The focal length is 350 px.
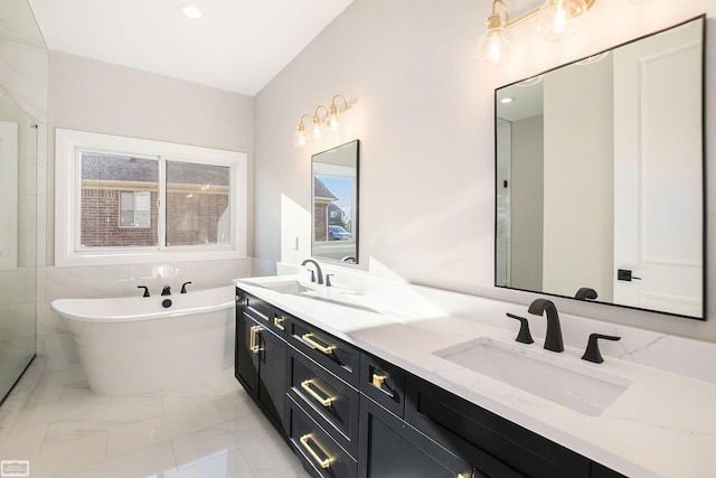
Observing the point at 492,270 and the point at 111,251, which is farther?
the point at 111,251

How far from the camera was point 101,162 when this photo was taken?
3371mm

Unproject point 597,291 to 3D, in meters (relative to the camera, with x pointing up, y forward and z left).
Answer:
(-0.18, 1.18, -0.81)

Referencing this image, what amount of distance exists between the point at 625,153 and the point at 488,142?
53 centimetres

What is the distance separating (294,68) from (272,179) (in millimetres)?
1077

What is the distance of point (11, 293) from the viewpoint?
2557 mm

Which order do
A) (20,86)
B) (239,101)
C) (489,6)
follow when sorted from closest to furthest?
(489,6) < (20,86) < (239,101)

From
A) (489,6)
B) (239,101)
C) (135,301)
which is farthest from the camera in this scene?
(239,101)

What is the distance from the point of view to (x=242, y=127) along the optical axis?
13.1ft

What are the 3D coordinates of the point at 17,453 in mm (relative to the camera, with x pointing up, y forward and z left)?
(-1205, 1961, 1911)

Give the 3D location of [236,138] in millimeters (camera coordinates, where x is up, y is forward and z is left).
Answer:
(1144, 3971, 1379)

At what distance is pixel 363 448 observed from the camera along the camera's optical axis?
1.32m

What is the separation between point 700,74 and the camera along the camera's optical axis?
0.96 meters

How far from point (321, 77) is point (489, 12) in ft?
5.01

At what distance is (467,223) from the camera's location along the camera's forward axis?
162cm

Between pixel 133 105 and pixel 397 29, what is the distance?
2763mm

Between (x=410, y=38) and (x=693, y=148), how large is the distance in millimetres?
1416

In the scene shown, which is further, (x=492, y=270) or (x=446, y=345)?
(x=492, y=270)

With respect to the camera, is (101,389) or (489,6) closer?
(489,6)

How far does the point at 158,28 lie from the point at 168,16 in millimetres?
230

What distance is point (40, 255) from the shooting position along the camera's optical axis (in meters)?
3.01

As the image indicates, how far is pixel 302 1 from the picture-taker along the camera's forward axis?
2367 mm

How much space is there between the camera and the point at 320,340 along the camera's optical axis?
5.14 feet
